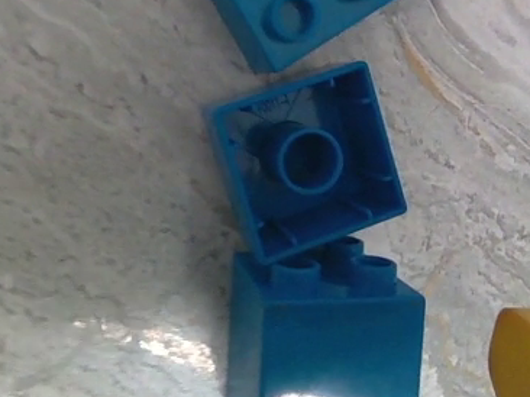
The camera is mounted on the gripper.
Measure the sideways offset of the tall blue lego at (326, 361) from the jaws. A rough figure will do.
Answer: 2 centimeters to the right.
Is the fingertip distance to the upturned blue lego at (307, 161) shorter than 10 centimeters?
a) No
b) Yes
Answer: b
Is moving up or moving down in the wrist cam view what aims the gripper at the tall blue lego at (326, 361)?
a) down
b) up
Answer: a
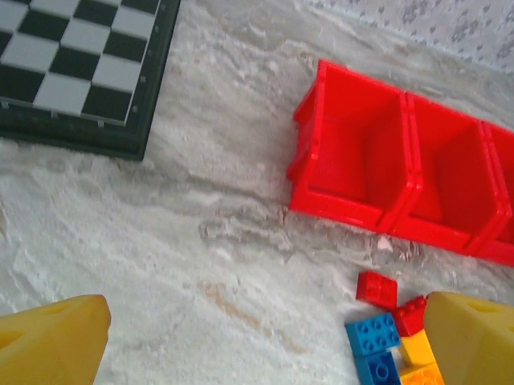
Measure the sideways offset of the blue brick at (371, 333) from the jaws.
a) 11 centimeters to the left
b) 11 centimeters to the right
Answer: b
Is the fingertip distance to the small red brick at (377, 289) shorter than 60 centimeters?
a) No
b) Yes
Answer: b
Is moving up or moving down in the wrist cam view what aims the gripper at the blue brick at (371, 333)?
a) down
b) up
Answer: a
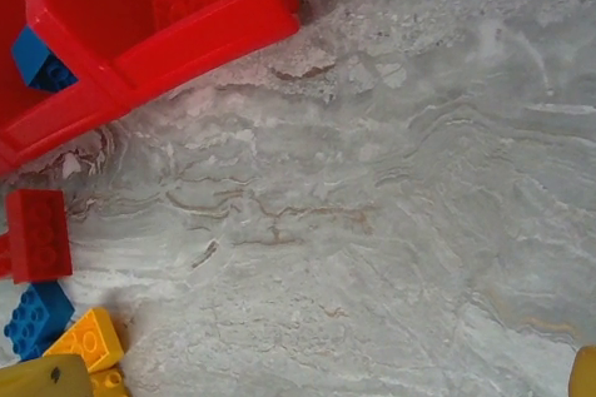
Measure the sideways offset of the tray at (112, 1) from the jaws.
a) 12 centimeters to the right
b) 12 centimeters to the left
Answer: b
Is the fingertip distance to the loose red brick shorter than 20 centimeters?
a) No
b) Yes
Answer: a
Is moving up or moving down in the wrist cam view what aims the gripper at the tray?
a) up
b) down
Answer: a
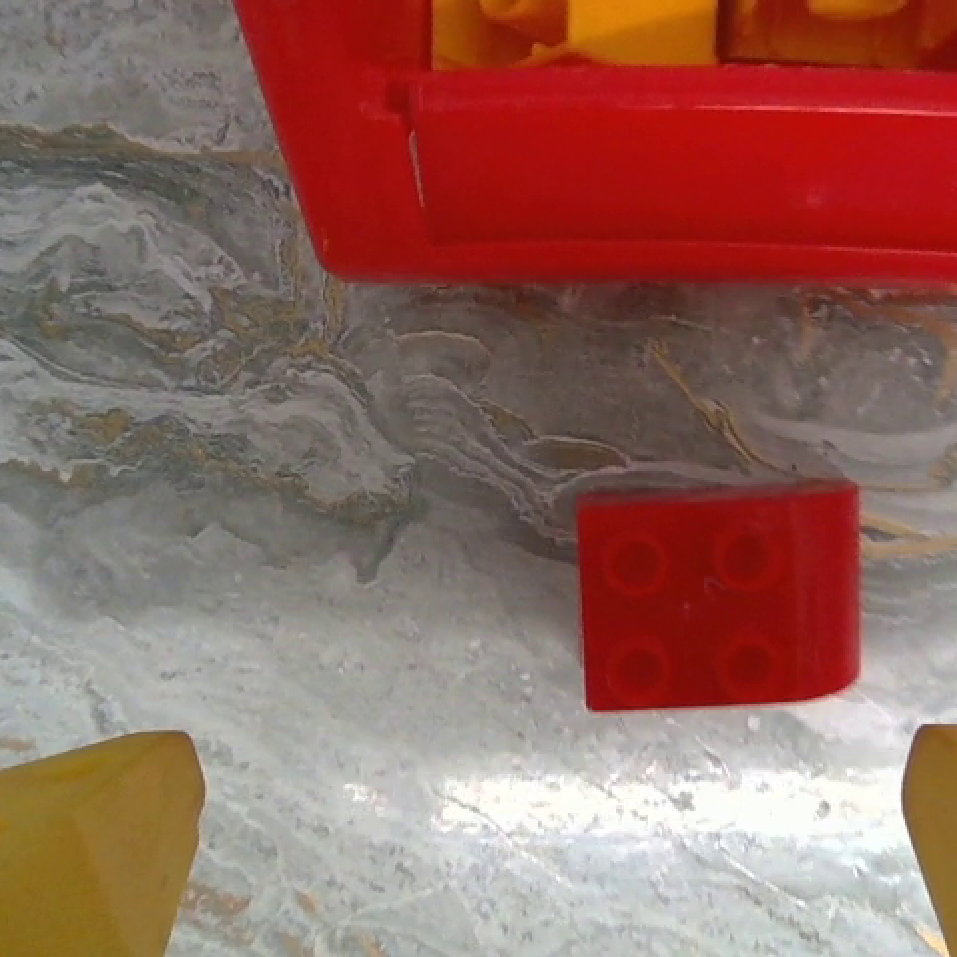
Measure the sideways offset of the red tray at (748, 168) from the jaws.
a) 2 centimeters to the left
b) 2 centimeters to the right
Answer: b
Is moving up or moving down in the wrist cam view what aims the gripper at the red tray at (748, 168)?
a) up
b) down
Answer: a
